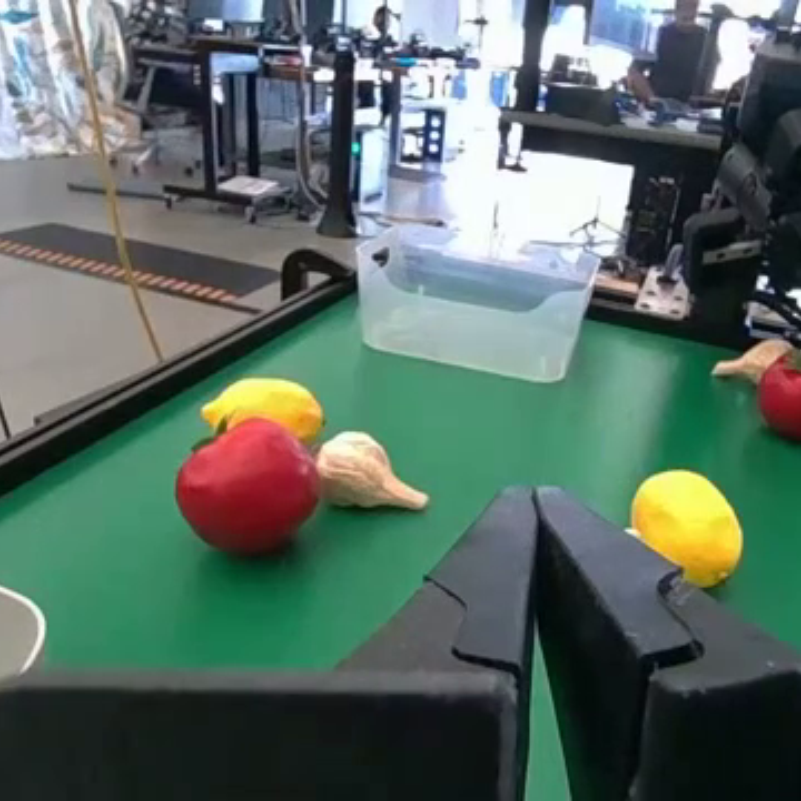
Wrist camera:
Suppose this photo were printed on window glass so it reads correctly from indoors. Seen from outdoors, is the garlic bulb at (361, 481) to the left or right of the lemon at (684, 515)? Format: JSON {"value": "right"}
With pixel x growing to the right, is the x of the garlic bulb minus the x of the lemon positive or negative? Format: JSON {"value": "negative"}
